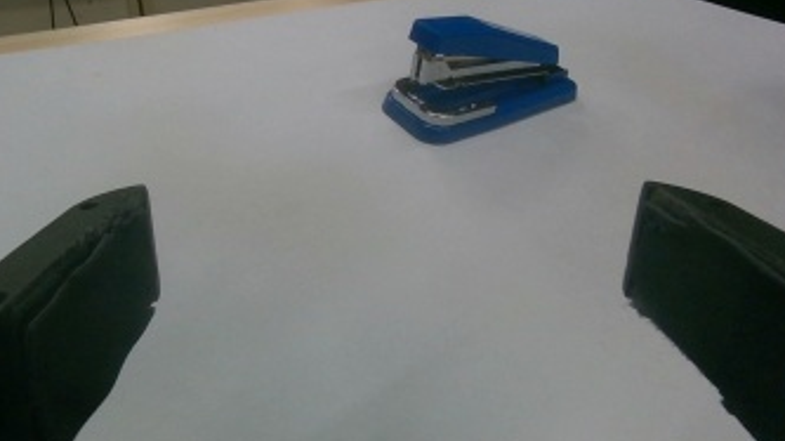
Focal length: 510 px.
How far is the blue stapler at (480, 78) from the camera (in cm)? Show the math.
Actual size ≈ 6.3 cm
Edges: (480, 22), (480, 130)
Size in pixels = 130 - 22 = 108 px
Depth = focal length × actual size / size in pixels = 510 × 6.3 / 108 = 29.8 cm
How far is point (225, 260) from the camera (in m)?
0.21
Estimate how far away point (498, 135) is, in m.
0.31
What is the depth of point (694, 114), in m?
0.34
